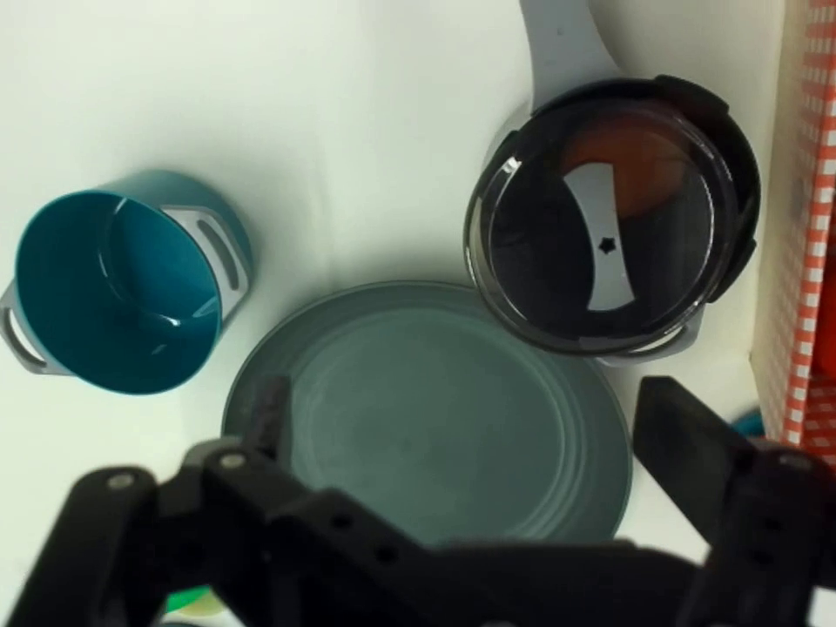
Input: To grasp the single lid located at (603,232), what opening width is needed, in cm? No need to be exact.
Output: 11cm
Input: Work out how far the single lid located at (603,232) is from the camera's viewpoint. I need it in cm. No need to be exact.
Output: 27cm
